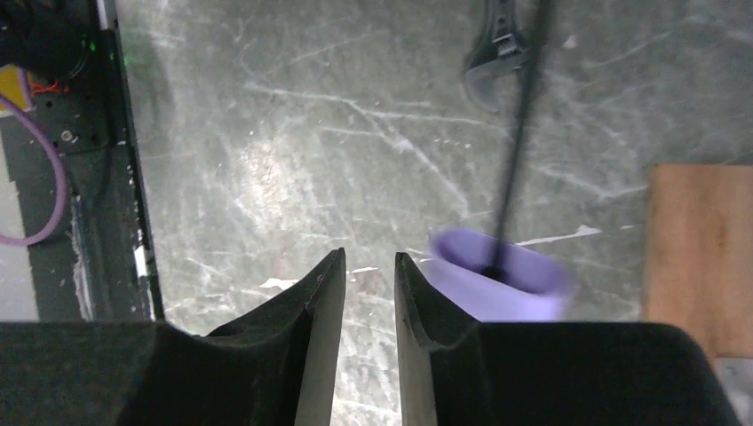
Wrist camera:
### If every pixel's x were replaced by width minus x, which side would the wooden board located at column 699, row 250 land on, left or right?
left

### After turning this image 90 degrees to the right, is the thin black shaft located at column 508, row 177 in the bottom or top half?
bottom

